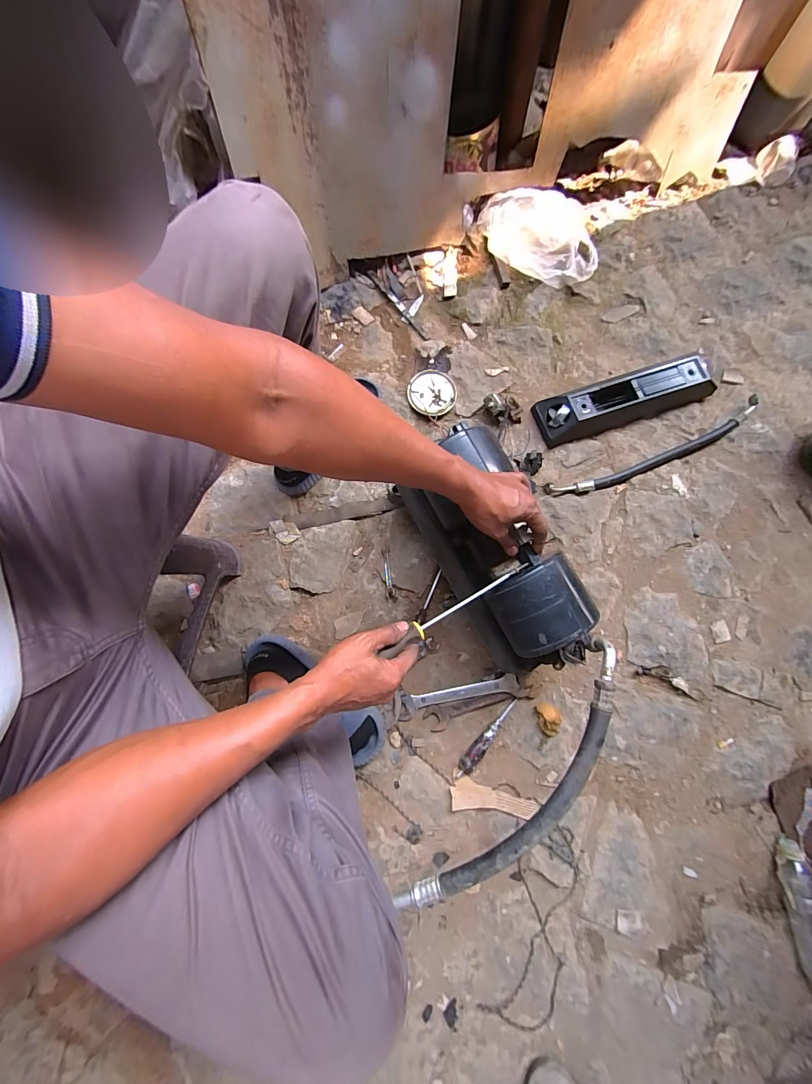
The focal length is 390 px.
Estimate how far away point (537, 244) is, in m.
0.837
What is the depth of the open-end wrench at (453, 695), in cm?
74.5
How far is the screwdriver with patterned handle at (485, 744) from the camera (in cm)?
73.1
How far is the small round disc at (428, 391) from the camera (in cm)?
85.5
